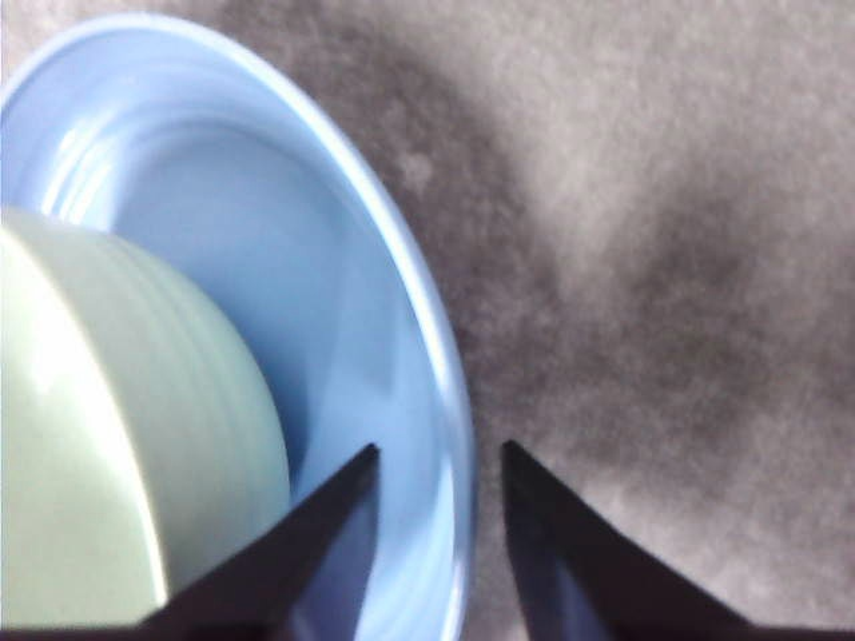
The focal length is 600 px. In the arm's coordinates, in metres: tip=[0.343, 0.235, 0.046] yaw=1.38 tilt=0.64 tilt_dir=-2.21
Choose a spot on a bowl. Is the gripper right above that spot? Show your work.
Bowl: pixel (147, 468)
Going straight down, the gripper lands at: (449, 459)
Gap right in the image ≈ -0.024 m
Gap up in the image ≈ 0.009 m
Image right, in the arm's axes = (cos(yaw), sin(yaw)) = (cos(1.38), sin(1.38)) = (0.190, 0.982)
Image up, in the arm's axes = (-sin(yaw), cos(yaw)) = (-0.982, 0.190)
Move = gap right × image right + gap up × image up = -0.024 × (0.190, 0.982) + 0.009 × (-0.982, 0.190) = (-0.013, -0.022) m
Goal = tip + move = (0.343, 0.235) + (-0.013, -0.022) = (0.330, 0.213) m
Distance to move = √((-0.013)² + (-0.022)²) = 0.026 m
Lined up (within 0.02 m)? 0.026 ≥ 0.02, so no
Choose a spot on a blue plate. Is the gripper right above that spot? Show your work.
Blue plate: pixel (150, 132)
Going straight down, the gripper lands at: (449, 459)
Gap right in the image ≈ -0.092 m
Gap up in the image ≈ 0.074 m
Image right, in the arm's axes = (cos(yaw), sin(yaw)) = (cos(1.38), sin(1.38)) = (0.190, 0.982)
Image up, in the arm's axes = (-sin(yaw), cos(yaw)) = (-0.982, 0.190)
Move = gap right × image right + gap up × image up = -0.092 × (0.190, 0.982) + 0.074 × (-0.982, 0.190) = (-0.090, -0.076) m
Goal = tip + move = (0.343, 0.235) + (-0.090, -0.076) = (0.253, 0.159) m
Distance to move = √((-0.090)² + (-0.076)²) = 0.118 m
Lined up (within 0.02 m)? 0.118 ≥ 0.02, so no
